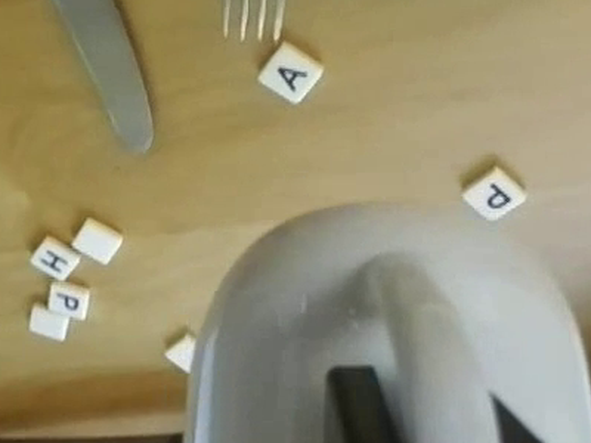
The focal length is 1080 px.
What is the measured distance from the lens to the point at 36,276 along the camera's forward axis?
0.51 meters

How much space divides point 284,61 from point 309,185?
0.200 feet

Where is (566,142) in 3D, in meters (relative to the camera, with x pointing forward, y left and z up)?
(0.429, -0.104, 0.030)

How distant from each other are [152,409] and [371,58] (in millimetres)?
238

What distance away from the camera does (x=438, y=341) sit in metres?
0.15

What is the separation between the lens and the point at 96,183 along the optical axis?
0.47m

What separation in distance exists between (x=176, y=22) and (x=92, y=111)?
0.190ft

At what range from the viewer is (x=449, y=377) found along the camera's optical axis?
0.15 m

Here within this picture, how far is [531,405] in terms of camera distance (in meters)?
0.18

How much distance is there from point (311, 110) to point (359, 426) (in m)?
0.29

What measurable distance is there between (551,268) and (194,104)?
168 mm

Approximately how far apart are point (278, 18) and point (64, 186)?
0.13 m

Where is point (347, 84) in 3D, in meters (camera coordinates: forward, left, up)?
(0.423, -0.020, 0.052)

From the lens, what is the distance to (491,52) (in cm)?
40.7

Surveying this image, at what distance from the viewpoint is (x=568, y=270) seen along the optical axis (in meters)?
0.47

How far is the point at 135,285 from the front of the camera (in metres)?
0.51

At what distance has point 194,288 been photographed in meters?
0.50

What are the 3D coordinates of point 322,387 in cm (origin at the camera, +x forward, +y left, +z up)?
(18.1, -0.5, -2.8)
